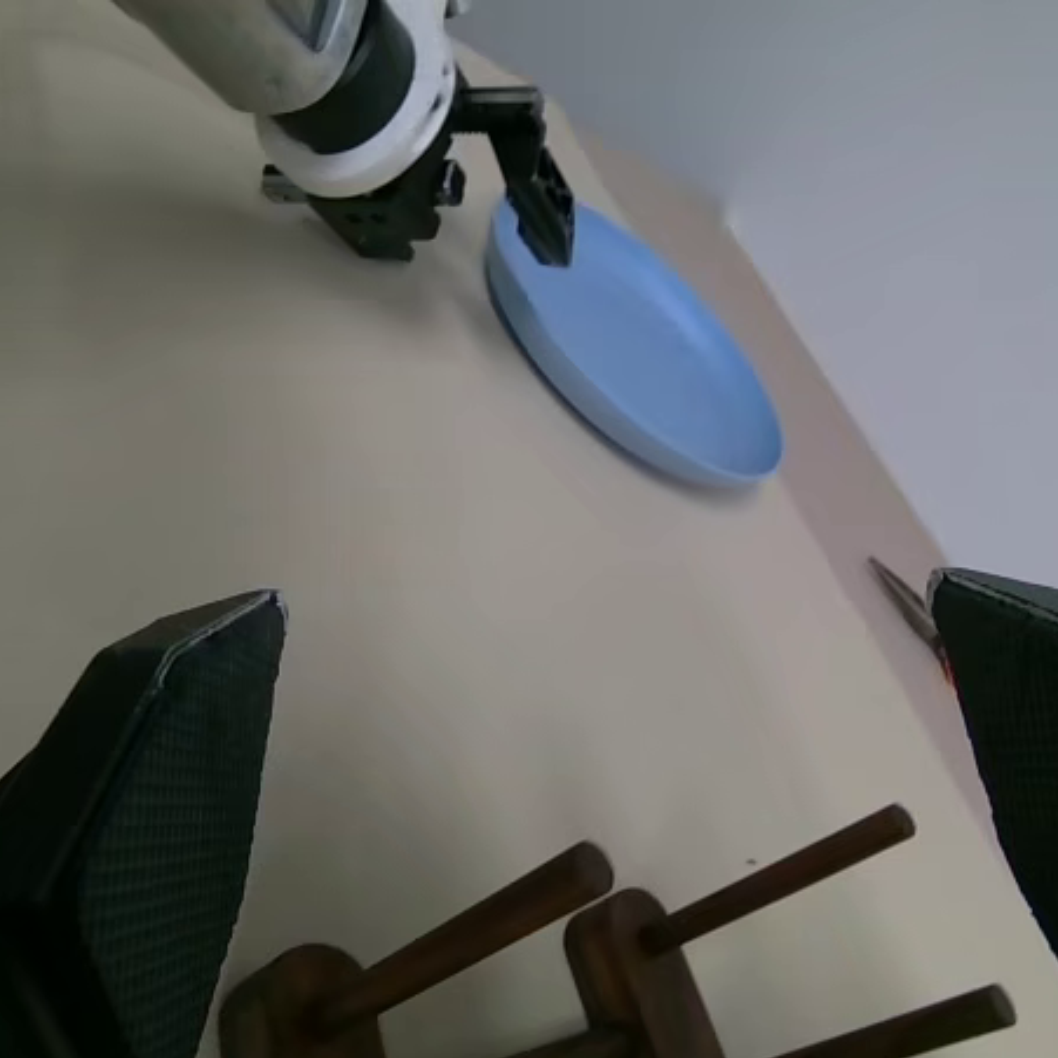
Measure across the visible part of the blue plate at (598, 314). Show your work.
Actual size ≈ 18.2 cm
Edge pixels: (497, 213), (761, 477)
Size in the image = √((761 - 497)² + (477 - 213)²) = 373 px
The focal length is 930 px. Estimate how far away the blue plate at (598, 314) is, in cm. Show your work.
Distance from the camera = focal length × actual size / size in the image = 930 × 18.2 / 373 = 45.4 cm
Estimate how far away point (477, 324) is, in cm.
40.8
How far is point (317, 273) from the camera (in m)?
0.35
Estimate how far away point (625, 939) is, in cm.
23.4
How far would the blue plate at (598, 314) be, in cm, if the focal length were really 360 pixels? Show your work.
Distance from the camera = focal length × actual size / size in the image = 360 × 18.2 / 373 = 17.6 cm
